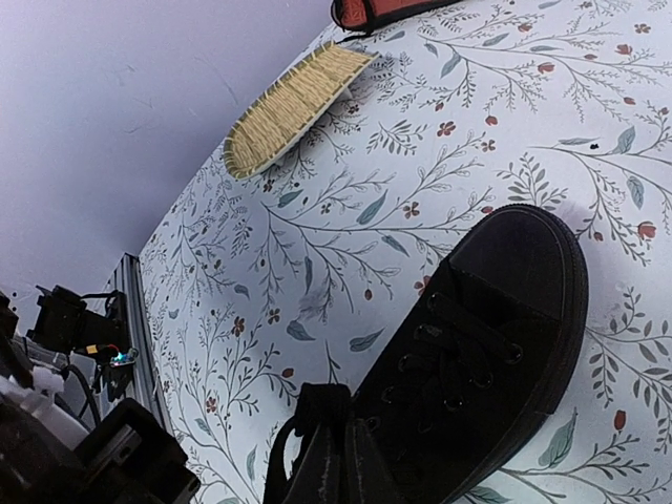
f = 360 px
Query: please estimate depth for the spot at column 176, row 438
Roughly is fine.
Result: 29 centimetres, roughly.
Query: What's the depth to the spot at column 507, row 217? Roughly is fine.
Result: 16 centimetres.
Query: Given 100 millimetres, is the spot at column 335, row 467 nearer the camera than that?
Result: yep
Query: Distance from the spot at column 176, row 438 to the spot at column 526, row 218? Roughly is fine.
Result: ~35 centimetres
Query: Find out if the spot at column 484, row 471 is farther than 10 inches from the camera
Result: nope
